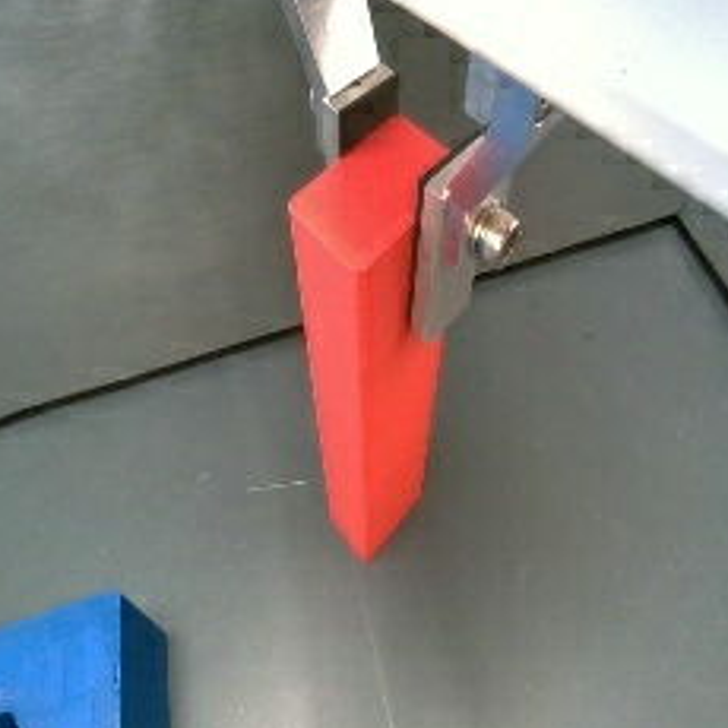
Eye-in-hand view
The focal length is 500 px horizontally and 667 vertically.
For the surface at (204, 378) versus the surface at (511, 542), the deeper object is the surface at (204, 378).
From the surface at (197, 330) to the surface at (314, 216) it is sixteen centimetres.
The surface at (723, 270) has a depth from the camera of thirty centimetres.
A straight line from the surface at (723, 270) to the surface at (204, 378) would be thirty-two centimetres long.
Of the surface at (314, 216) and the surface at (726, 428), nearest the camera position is the surface at (314, 216).
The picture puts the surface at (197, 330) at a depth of twenty-eight centimetres.
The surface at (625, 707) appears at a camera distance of twenty-one centimetres.
